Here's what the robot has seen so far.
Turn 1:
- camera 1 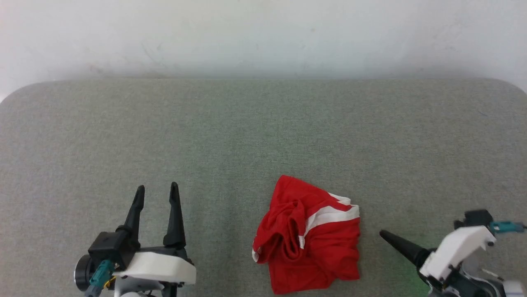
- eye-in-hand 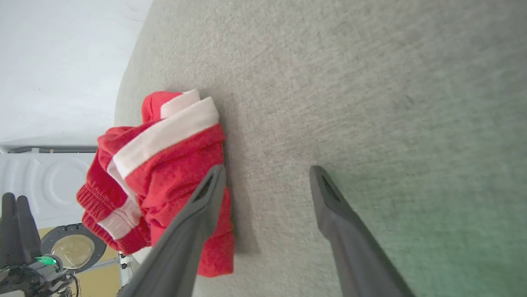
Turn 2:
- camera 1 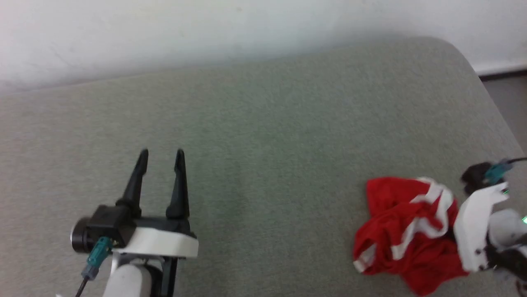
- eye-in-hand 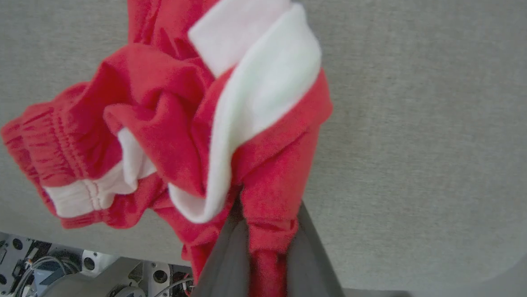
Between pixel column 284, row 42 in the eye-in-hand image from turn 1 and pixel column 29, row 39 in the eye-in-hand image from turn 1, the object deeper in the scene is pixel column 29, row 39 in the eye-in-hand image from turn 1.
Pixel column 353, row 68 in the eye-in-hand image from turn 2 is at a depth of 12 cm.
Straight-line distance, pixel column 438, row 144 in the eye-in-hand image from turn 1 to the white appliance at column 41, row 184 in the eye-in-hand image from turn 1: 185 cm.
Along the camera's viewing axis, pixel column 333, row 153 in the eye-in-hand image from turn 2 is 13 cm out.
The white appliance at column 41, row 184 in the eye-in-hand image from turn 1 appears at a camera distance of 129 cm.
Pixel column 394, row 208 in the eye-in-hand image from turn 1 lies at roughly 8 cm from the camera.
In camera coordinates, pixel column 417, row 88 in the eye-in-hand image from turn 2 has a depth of 12 cm.
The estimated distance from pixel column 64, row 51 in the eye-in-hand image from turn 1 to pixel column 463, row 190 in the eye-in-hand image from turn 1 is 90 cm.
